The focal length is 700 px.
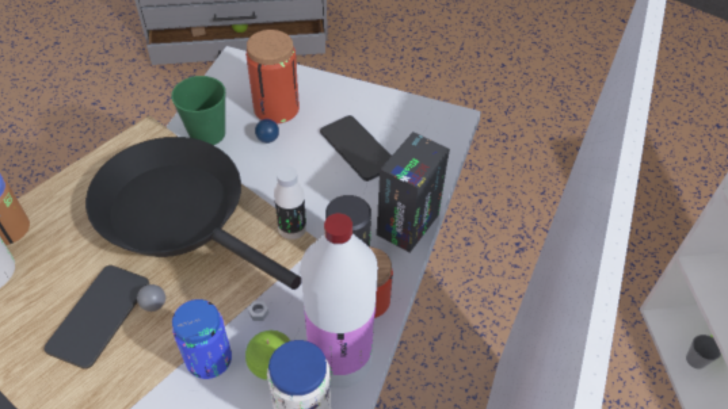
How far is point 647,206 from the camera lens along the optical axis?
7.816ft

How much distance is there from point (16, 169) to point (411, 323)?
56.90 inches

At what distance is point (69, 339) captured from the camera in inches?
38.93

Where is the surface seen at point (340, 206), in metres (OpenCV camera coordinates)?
(-0.032, 0.004, 1.006)

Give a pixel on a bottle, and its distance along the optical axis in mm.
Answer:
[289, 203], 1049 mm

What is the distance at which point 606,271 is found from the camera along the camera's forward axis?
0.628 metres

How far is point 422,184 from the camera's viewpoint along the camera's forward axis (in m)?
0.994

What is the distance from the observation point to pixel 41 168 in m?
2.436

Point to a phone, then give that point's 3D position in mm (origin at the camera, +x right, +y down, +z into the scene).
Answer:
[95,317], at (-384, 163, 1012)

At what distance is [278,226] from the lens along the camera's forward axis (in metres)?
1.112

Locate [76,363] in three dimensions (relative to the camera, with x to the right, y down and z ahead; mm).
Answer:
(-394, 219, 965)

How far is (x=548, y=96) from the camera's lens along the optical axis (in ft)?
8.930

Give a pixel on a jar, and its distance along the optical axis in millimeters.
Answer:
[300,389], 800 millimeters

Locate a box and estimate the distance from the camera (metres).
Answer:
(411, 191), 0.998 metres

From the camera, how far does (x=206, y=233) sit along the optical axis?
111.6 cm
